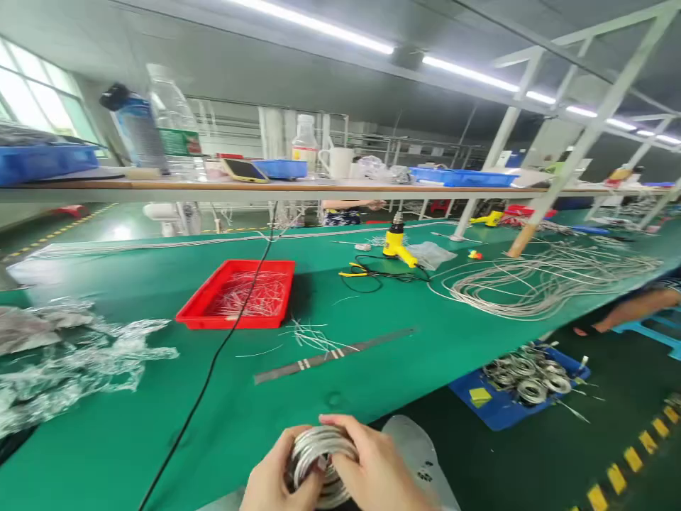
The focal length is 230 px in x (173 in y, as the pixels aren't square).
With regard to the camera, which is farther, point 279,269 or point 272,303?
point 279,269

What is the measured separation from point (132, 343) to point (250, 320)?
0.248 metres

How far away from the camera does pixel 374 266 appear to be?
980 mm

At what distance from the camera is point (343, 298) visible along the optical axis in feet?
2.453

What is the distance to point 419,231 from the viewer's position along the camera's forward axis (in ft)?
5.098

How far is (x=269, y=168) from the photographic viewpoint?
577 mm

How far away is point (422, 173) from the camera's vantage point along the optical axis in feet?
2.789

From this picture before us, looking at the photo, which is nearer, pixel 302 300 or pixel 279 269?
pixel 302 300

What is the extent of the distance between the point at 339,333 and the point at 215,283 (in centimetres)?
43.6

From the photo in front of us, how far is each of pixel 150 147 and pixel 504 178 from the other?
1067 millimetres

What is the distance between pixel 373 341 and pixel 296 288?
36.4cm

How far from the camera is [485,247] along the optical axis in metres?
1.361

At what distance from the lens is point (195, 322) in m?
0.548

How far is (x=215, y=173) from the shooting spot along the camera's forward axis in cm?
47.3

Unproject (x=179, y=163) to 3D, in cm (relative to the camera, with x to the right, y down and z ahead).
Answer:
(-29.8, -22.5, 41.9)

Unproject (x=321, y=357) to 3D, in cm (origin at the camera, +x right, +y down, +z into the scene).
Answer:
(-4.3, 30.5, 52.0)

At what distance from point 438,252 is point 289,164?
927 millimetres

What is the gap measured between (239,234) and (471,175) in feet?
3.972

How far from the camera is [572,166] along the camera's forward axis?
0.910 meters

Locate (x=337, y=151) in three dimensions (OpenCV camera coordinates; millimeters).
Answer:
(-11, -454, 754)
